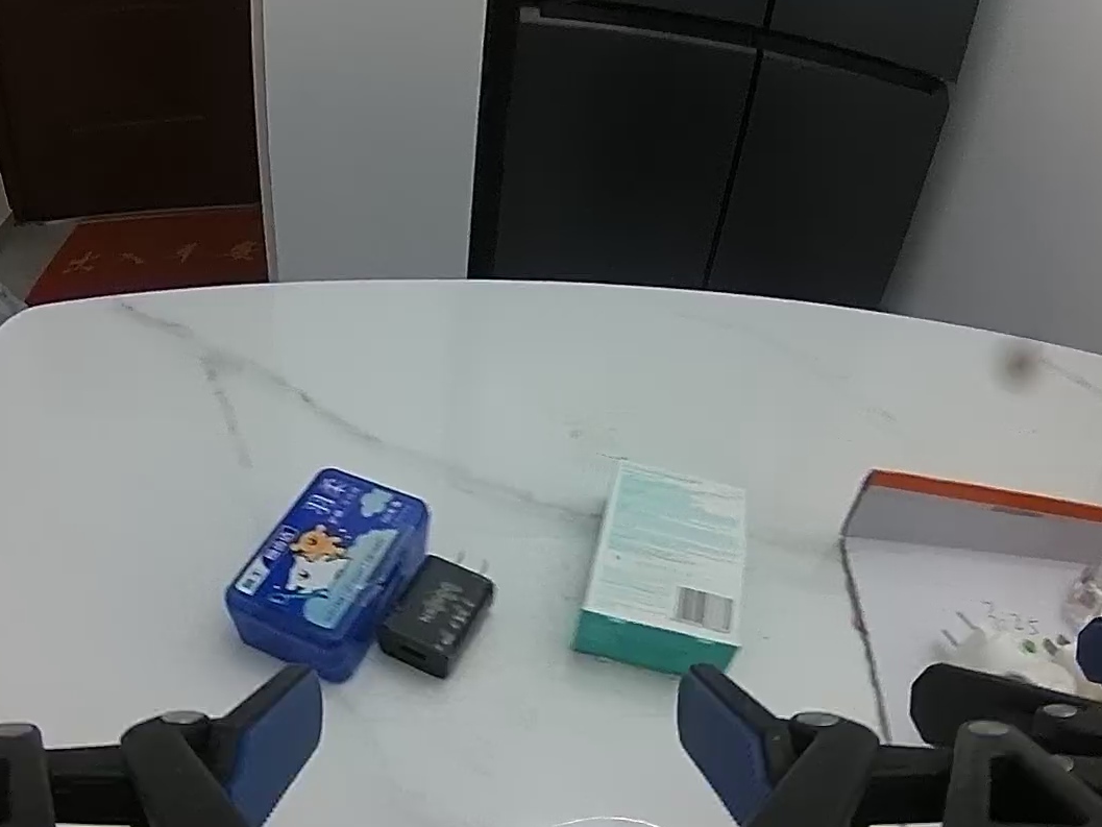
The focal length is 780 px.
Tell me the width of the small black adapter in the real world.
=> 0.033 m
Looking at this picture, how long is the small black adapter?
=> 0.048 m
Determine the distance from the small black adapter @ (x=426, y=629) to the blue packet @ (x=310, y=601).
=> 0.050 m
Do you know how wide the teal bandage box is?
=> 0.067 m
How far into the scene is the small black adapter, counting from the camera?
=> 0.320 m
